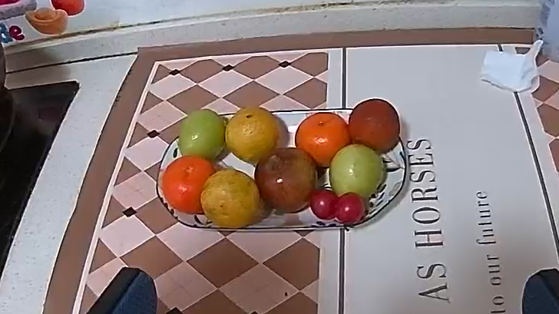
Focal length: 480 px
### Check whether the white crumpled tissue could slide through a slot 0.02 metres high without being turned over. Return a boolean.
False

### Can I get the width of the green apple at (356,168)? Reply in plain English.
My estimate is 0.055 metres.

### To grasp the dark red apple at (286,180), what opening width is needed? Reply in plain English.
I'd estimate 0.060 metres.

